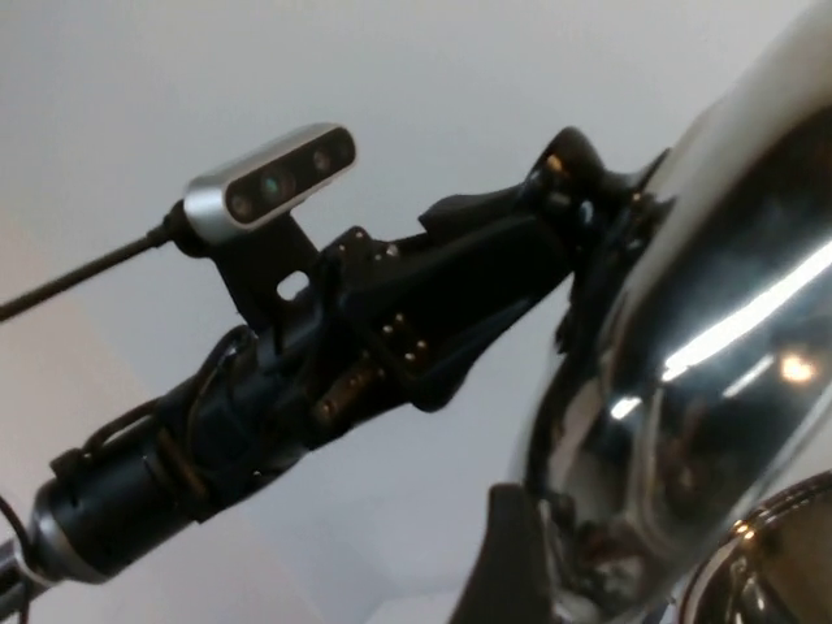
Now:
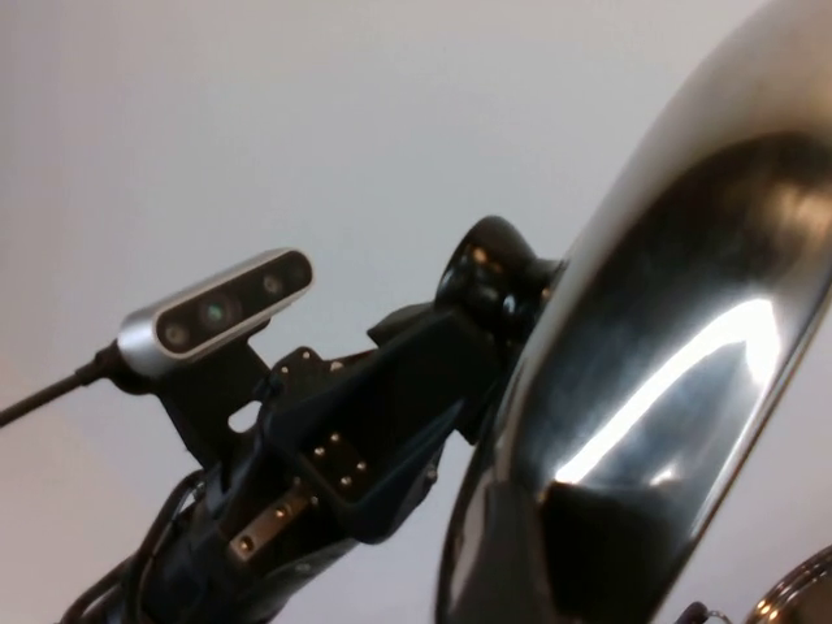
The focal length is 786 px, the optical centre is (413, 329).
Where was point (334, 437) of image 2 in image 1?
moved
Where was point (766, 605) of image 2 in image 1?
[743, 524]
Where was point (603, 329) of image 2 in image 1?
moved
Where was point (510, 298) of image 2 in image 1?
moved
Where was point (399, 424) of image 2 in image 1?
moved
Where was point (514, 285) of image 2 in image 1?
moved
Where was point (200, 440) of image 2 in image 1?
moved
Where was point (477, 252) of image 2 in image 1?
moved
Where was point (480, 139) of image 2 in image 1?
[519, 17]
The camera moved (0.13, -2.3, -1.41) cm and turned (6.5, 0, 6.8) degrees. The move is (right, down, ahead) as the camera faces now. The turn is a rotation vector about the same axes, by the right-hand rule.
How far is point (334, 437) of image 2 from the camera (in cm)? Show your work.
Same point in image 1: it moved, so can't triangulate
Depth by eye: about 22.0 cm
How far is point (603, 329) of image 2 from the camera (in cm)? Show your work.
Same point in image 1: it moved, so can't triangulate
Depth by eye: about 11.3 cm
